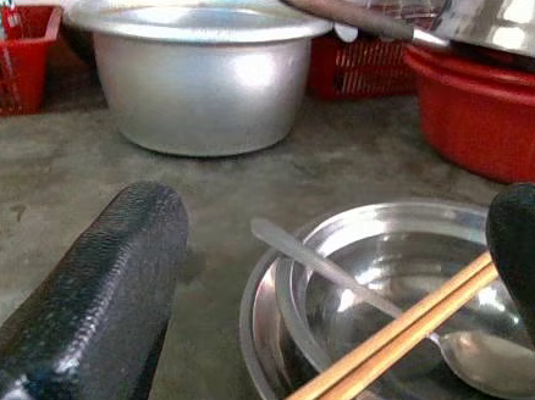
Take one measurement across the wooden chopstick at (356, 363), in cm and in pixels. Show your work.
Physical span ≈ 1.2 cm
Edges: (349, 353), (371, 382)
Span in the image = sqrt((371 - 349)^2 + (382 - 353)^2) = 36 px
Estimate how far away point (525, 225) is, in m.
0.087
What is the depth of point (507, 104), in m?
0.383
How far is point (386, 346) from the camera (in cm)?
17.9
